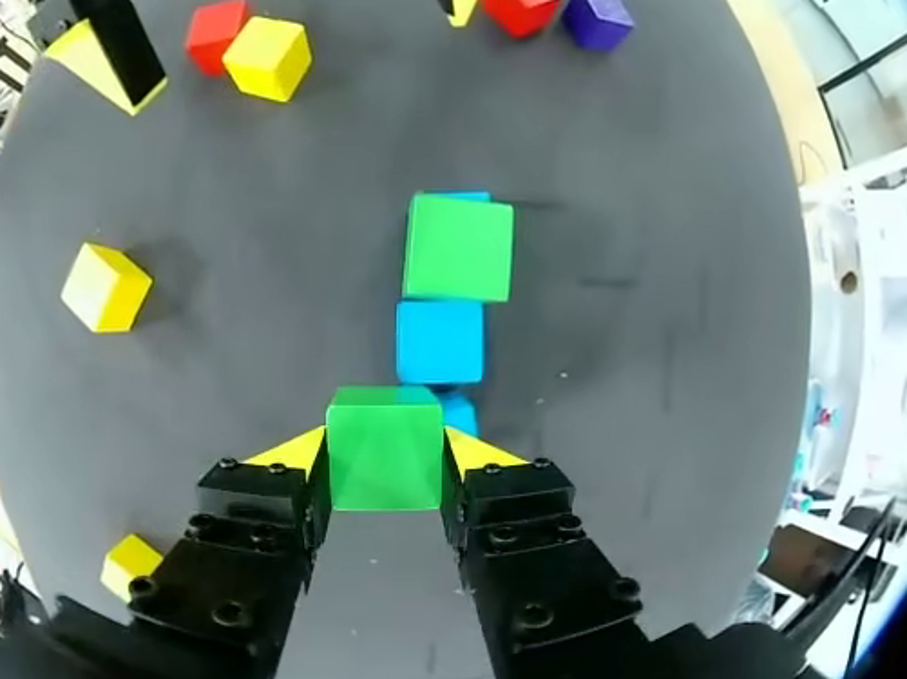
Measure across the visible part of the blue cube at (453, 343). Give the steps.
Physical size ≈ 3.2 cm
Edges: (397, 343), (484, 343)
Size in pixels = 484 − 397 = 87 px
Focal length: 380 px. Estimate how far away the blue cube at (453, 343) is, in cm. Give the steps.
Depth = focal length × physical size ÷ size in pixels = 380 × 3.2 ÷ 87 = 14.0 cm
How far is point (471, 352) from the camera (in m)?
0.137
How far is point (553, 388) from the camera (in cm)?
16.8
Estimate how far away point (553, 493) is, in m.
0.063
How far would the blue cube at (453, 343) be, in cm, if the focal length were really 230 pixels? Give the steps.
Depth = focal length × physical size ÷ size in pixels = 230 × 3.2 ÷ 87 = 8.5 cm
